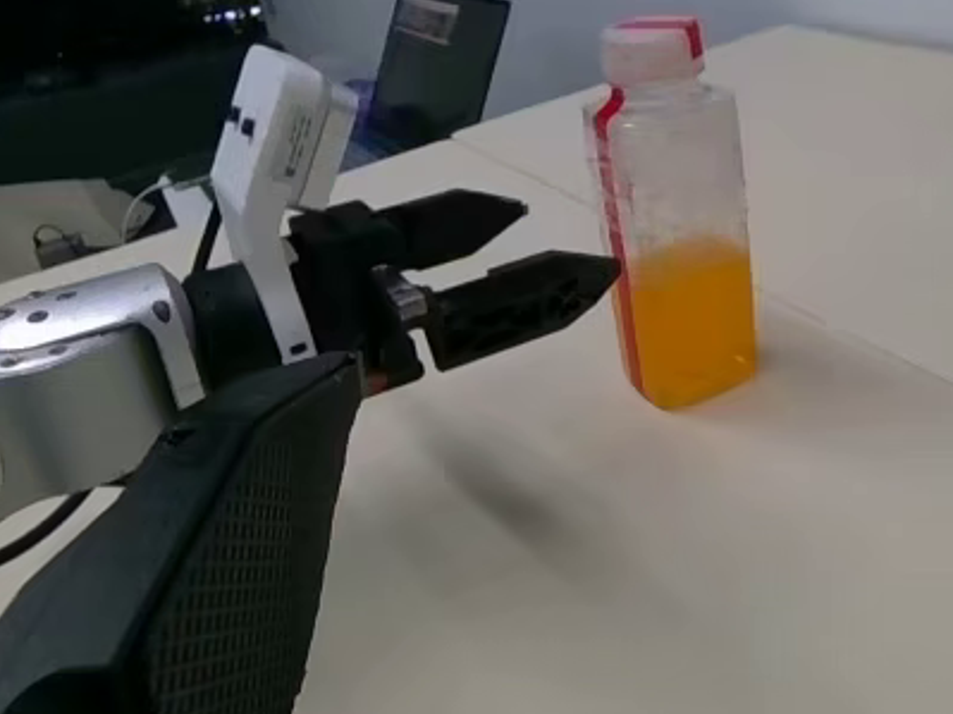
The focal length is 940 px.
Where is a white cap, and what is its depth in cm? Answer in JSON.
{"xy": [648, 51], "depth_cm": 35.6}
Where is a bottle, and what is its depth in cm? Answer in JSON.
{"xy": [662, 134], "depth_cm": 36.2}
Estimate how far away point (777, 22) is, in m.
0.964
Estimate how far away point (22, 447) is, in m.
0.262
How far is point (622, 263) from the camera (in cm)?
38.7
